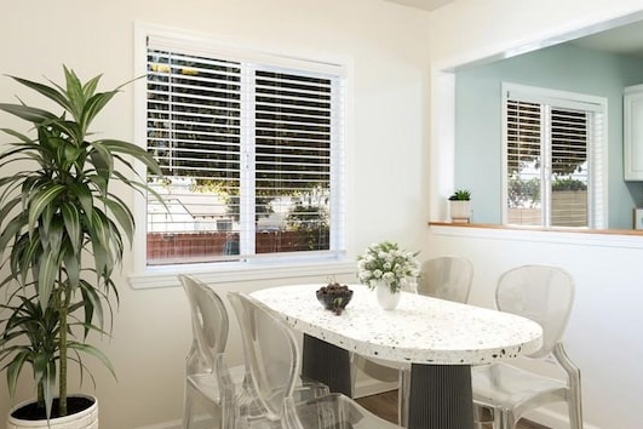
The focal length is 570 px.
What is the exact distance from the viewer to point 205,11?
3.30 metres

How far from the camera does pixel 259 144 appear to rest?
3542mm

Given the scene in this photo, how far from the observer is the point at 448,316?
225 centimetres

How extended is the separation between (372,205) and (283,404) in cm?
228

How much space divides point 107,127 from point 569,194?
3.91 m

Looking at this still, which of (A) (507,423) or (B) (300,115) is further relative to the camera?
(B) (300,115)

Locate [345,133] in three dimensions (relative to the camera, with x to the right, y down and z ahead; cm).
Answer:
(16, -54, 382)

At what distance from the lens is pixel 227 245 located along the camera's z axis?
3.45 m

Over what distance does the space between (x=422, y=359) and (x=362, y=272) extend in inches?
25.6

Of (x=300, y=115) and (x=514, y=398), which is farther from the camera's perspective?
(x=300, y=115)

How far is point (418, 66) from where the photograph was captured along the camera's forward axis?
4103 mm

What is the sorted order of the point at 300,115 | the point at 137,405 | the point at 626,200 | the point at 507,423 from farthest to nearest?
the point at 626,200 > the point at 300,115 > the point at 137,405 > the point at 507,423

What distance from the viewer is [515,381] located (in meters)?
2.40

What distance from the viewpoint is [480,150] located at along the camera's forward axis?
14.4 feet

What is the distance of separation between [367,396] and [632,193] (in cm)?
341

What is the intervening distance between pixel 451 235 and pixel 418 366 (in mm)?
2088

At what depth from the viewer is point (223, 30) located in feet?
11.0

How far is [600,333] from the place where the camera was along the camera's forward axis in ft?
9.96

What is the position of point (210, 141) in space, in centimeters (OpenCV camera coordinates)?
(-66, -43, 336)

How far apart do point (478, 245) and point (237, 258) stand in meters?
1.60

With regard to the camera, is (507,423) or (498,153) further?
(498,153)

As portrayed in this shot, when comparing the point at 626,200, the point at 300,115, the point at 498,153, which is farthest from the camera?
the point at 626,200

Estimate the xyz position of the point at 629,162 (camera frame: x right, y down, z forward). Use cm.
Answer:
(290, -48, 525)
